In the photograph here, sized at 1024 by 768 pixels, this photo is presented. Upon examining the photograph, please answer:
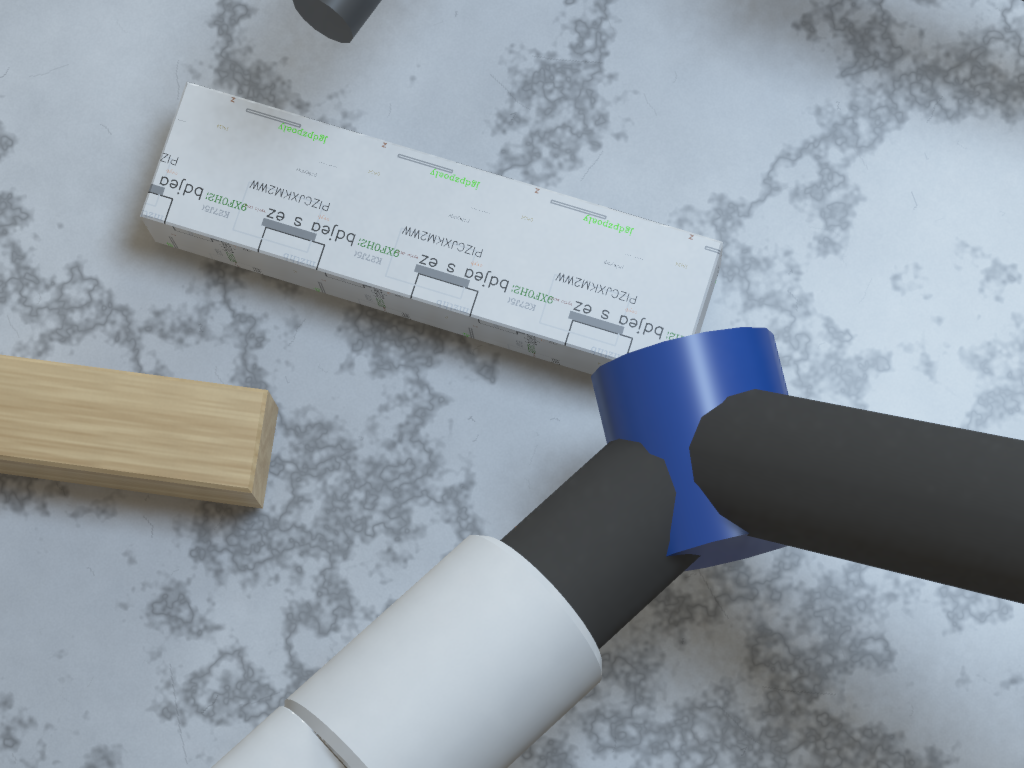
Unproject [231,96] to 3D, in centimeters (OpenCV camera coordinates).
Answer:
(-9.2, -9.4, 110.0)

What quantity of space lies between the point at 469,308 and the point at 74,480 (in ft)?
0.474

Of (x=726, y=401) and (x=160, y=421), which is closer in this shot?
(x=726, y=401)

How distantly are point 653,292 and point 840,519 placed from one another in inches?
6.47

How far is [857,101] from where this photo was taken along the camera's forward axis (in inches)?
44.54

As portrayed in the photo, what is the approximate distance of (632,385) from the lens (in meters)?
1.004

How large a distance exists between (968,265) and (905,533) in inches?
8.71

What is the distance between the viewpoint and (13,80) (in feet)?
3.752

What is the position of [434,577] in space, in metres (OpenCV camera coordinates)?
(-0.023, 0.057, 0.987)

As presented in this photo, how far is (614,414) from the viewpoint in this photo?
39.81 inches

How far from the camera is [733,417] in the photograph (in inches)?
38.83

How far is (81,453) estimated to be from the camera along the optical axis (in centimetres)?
108.2

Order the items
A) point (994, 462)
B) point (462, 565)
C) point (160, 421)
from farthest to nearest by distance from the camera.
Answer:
point (160, 421) > point (462, 565) > point (994, 462)

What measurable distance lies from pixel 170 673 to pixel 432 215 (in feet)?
0.569

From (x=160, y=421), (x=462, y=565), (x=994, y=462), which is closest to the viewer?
(x=994, y=462)

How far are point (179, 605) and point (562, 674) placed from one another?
0.180 meters

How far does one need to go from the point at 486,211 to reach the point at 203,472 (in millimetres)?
124

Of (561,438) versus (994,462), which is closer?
(994,462)

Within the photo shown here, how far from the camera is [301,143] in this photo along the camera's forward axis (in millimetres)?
1096

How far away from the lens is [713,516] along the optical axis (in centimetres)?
99.0

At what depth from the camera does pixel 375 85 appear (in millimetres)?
1139

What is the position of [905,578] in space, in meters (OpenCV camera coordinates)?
(0.129, 0.064, 1.101)

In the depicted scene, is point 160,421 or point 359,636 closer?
point 359,636
